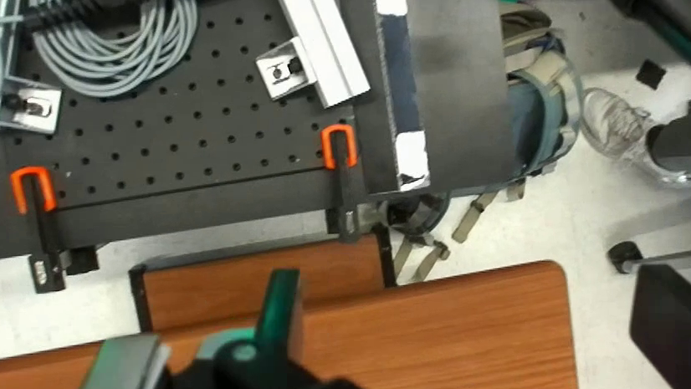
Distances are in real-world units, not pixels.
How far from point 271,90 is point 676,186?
1.165 meters

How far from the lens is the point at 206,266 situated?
1.210 metres

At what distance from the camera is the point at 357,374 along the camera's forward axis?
1.835ft

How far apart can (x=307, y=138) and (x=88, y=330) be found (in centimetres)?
95.8

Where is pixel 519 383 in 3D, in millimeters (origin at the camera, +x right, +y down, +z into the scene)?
(168, 183, 580)

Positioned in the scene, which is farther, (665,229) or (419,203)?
(665,229)

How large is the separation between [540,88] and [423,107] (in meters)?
0.415

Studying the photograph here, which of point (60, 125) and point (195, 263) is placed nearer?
point (60, 125)

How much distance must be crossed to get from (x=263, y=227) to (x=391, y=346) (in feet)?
2.612

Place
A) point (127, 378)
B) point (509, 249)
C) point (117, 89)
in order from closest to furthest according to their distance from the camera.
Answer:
point (127, 378), point (117, 89), point (509, 249)

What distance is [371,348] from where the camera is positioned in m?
0.560

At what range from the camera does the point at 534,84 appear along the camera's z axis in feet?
2.985

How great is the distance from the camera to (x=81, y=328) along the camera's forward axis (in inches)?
50.82

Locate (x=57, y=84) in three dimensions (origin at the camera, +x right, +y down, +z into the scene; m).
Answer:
(-0.241, -0.092, 0.529)

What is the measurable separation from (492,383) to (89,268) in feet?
1.357

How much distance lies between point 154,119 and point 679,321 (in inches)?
18.87

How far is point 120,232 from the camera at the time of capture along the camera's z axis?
0.557 meters

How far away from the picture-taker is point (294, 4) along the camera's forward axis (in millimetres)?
527

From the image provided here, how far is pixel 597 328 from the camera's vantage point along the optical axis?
4.528 ft

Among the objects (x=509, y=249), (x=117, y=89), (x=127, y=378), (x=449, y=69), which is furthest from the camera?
(x=509, y=249)

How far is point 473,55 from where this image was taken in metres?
0.580

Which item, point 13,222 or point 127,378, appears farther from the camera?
point 13,222

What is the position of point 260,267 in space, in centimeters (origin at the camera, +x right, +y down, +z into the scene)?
(-16.7, 14.5, 121.6)
